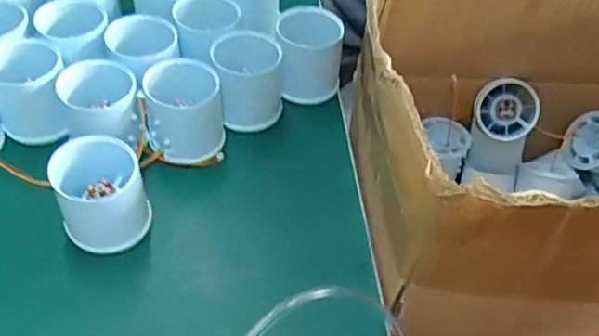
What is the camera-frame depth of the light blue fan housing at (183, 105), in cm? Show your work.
Edges: (183, 58), (183, 165)
Real span across the view ≈ 7.6 cm
Apparent span = 165 - 58 = 107 px
Focal length ≈ 610 px
Distance from the camera = focal length · real span / apparent span = 610 · 7.6 / 107 = 43.3 cm
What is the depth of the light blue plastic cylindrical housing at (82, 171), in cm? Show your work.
Edges: (81, 136), (119, 253)
Real span across the view ≈ 7.7 cm
Apparent span = √((119 - 81)² + (253 - 136)²) = 123 px
Distance from the camera = focal length · real span / apparent span = 610 · 7.7 / 123 = 38.2 cm
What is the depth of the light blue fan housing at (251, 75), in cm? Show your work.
Edges: (245, 30), (245, 133)
Real span across the view ≈ 7.8 cm
Apparent span = 133 - 30 = 103 px
Distance from the camera = focal length · real span / apparent span = 610 · 7.8 / 103 = 46.2 cm
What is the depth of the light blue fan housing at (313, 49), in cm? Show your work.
Edges: (309, 5), (309, 105)
Real span across the view ≈ 7.7 cm
Apparent span = 105 - 5 = 100 px
Distance from the camera = focal length · real span / apparent span = 610 · 7.7 / 100 = 47.0 cm
